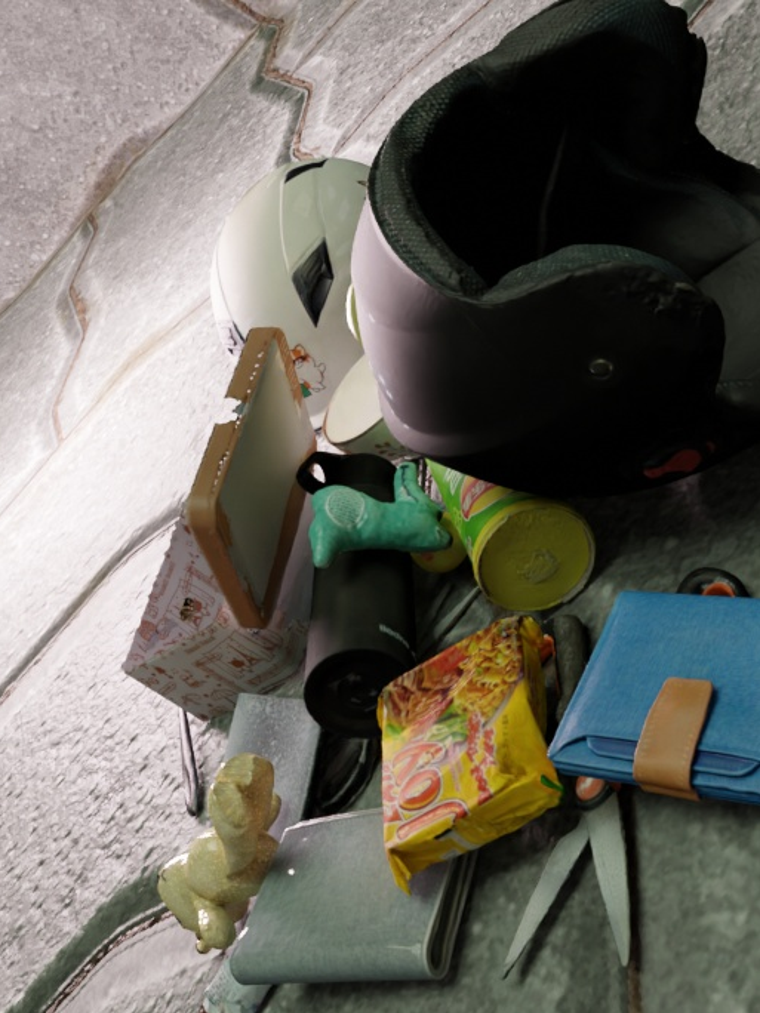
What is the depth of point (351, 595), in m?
0.85
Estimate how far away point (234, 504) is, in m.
0.91
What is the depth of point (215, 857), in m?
0.75
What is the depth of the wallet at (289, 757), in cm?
86.6
